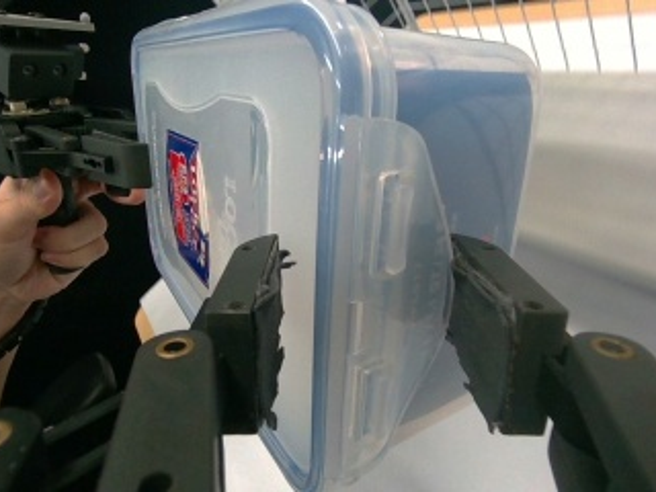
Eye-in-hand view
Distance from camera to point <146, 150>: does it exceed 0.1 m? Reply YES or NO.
YES.
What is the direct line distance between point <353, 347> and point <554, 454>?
Approximately 4.5 cm.
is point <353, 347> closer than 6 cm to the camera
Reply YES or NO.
NO.
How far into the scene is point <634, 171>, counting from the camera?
Approximately 27.2 cm.
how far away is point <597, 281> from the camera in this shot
Approximately 25.7 cm.
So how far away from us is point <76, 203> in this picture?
Approximately 28.8 cm.
